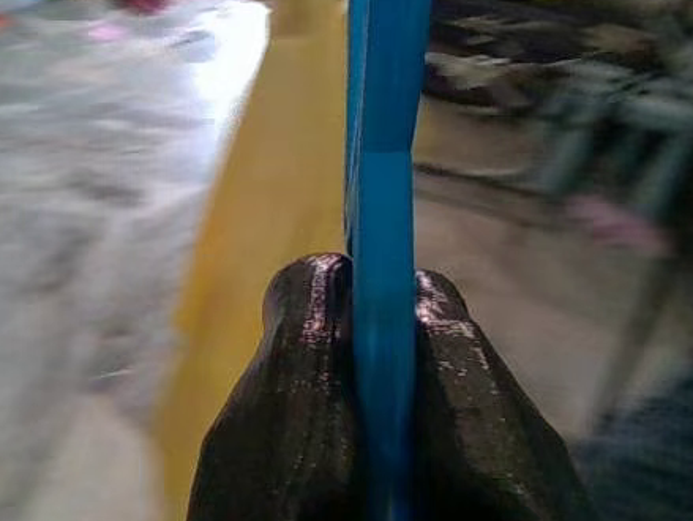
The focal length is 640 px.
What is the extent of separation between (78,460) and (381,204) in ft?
3.095

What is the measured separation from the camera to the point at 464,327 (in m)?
0.073

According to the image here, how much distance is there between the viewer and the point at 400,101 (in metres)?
0.073

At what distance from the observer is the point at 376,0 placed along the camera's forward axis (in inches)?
2.79

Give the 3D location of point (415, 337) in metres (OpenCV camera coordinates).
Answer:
(0.007, 0.008, 0.070)

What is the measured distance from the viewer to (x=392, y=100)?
2.88 inches

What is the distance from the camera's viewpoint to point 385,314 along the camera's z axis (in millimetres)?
68

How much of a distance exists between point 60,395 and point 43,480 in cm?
14.4

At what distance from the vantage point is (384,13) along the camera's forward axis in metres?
0.071

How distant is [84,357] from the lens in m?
1.022

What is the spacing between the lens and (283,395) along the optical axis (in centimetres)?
6.3

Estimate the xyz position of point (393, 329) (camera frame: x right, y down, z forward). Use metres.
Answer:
(0.005, 0.007, 0.068)

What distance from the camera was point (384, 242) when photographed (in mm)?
71

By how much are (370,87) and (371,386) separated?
33 mm

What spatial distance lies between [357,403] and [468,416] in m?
0.011

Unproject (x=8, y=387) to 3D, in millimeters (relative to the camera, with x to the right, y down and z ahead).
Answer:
(-521, 196, 947)
